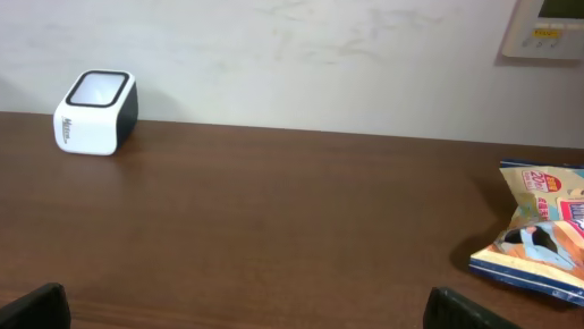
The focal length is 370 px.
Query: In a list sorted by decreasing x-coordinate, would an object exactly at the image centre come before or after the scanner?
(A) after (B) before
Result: B
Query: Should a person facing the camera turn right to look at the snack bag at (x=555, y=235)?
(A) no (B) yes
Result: A
